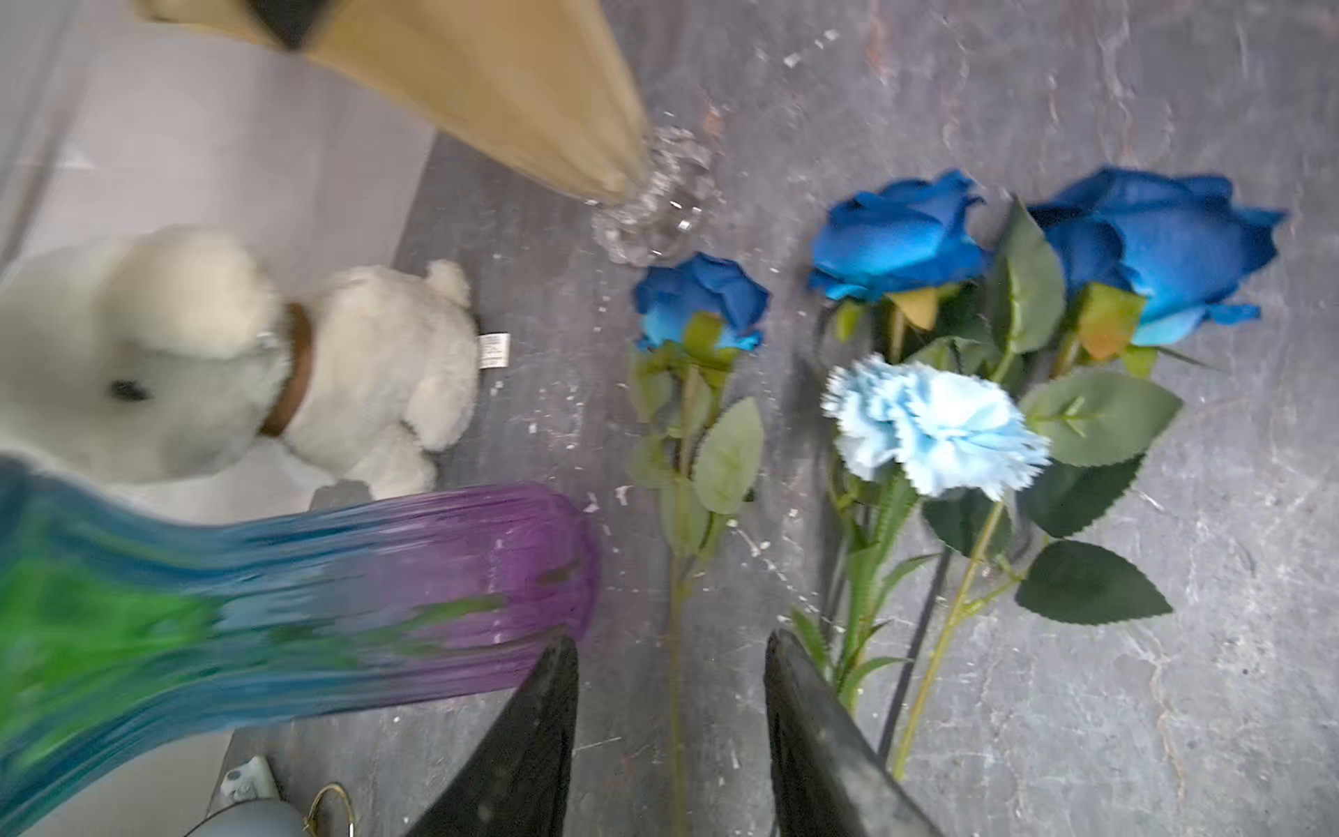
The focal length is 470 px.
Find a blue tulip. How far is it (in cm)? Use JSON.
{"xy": [708, 283], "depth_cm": 21.3}
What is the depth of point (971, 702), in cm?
18.5
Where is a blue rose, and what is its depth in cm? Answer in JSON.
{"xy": [1151, 234], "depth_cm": 13.7}
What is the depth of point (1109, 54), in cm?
20.3
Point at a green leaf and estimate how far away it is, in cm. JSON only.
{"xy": [1081, 585], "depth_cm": 15.0}
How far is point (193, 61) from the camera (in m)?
0.368
